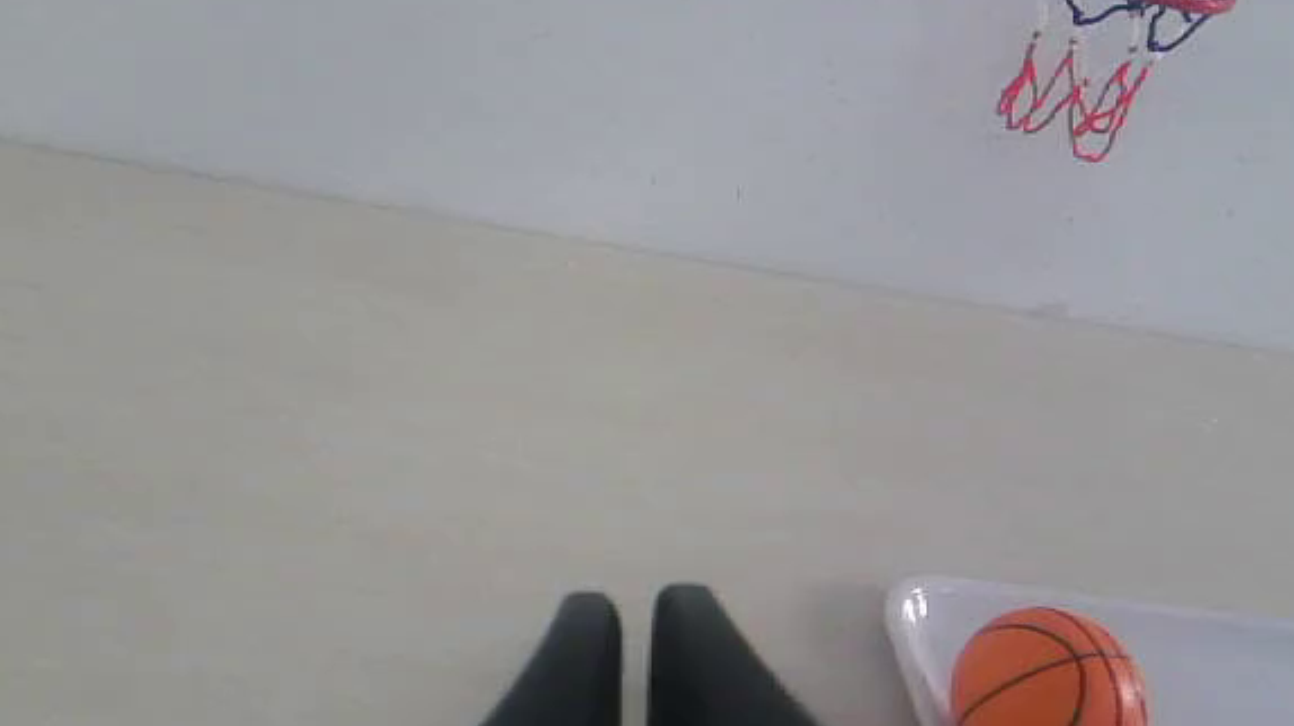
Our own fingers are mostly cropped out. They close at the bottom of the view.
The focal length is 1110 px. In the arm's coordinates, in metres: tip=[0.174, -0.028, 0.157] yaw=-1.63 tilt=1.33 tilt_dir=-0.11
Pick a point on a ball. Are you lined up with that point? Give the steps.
Ball: pixel (1047, 702)
Going straight down, the gripper lands: below the image
Offset right in the image: about 0.160 m
Offset up in the image: about 0.157 m
Image right, in the arm's axes = (cos(yaw), sin(yaw)) = (cos(-1.63), sin(-1.63)) = (-0.059, -0.998)
Image up, in the arm's axes = (-sin(yaw), cos(yaw)) = (0.998, -0.059)
Move = offset right * image right + offset up * image up = 0.160 * (-0.059, -0.998) + 0.157 * (0.998, -0.059) = (0.147, -0.169) m
Target = tip + move = (0.174, -0.028) + (0.147, -0.169) = (0.321, -0.197) m
Length of the move = sqrt(0.147^2 + (-0.169)^2) = 0.224 m
Lined up (within 0.02 m)? 0.224 >= 0.02, so no
